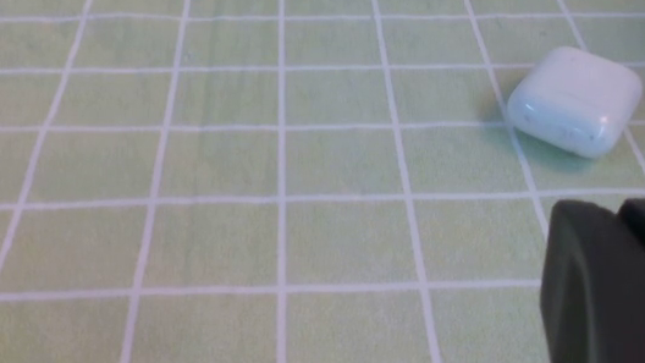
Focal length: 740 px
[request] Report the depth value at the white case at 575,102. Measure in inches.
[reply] 11.5
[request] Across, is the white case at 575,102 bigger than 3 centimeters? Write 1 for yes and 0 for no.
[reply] 1
